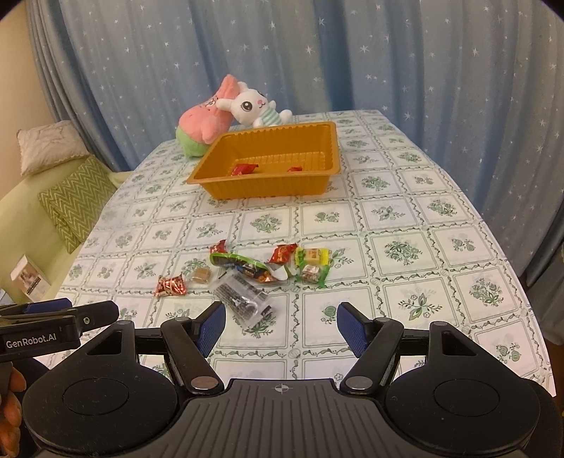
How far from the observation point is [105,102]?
1.016 metres

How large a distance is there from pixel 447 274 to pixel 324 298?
6.57 inches

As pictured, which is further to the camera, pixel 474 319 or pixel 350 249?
pixel 350 249

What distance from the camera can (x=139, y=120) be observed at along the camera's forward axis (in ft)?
3.496

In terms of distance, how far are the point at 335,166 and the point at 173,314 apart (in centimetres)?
32.6

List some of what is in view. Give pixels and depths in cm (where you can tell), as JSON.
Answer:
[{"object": "clear dark packet", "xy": [243, 298]}, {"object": "yellow-green pack", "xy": [312, 262], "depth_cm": 34.2}, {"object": "orange tray", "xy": [268, 185], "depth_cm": 43.9}, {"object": "green packet", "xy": [247, 263], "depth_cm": 33.5}, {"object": "red candy", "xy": [171, 285], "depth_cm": 34.4}]

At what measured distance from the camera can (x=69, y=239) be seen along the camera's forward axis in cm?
101.7

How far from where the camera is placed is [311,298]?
31.1 cm

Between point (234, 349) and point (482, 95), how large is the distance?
3.157ft

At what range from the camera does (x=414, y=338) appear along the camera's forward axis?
8.0cm

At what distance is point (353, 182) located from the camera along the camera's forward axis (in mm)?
467

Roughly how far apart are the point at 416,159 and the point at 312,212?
276mm

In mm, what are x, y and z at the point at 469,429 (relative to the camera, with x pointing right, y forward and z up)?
(39, 33, -39)

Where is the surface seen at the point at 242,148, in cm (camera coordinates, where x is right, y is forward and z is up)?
(-9.0, 57.9, 22.1)

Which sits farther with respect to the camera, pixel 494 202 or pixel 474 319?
pixel 494 202

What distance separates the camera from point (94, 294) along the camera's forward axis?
1.220 feet

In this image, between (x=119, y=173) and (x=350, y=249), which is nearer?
(x=350, y=249)

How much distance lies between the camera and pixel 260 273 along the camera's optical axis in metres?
0.329
